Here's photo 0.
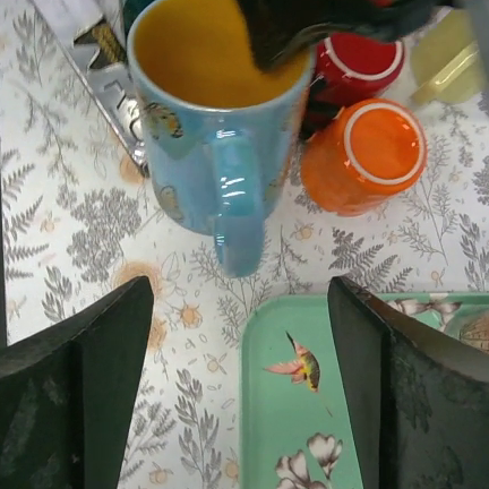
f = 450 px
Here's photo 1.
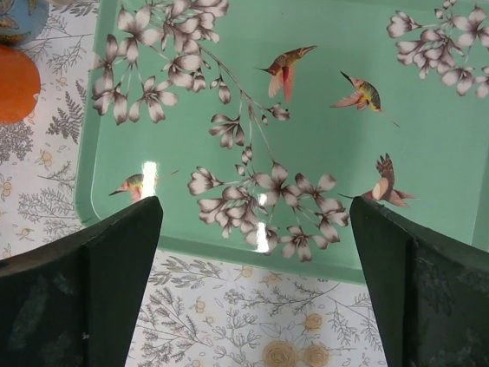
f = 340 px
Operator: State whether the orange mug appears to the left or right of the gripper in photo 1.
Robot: Left
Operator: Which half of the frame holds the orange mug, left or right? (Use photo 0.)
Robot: Right
